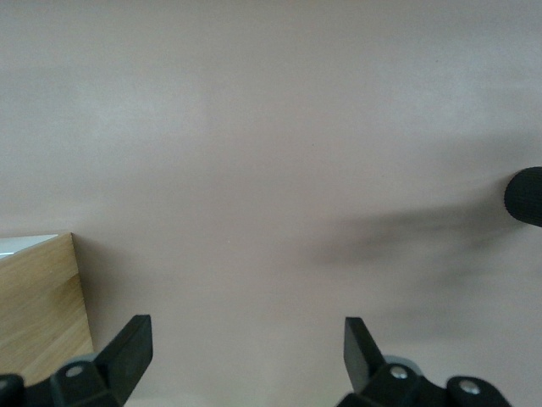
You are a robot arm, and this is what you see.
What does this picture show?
A pale, smooth surface with a wooden block-like object at the left, a dark rounded object at the right edge, and two black gripper fingers at the bottom.
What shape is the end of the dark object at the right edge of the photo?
Its end is rounded.
How far does the box at pixel [37, 314] lie from the point of view of this shot? Use inches.
19.1 inches
If I'm looking through this camera, how far away is the spot at [212, 248]? Use inches.
22.8 inches
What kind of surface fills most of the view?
It is a plain, pale, slightly shiny surface.
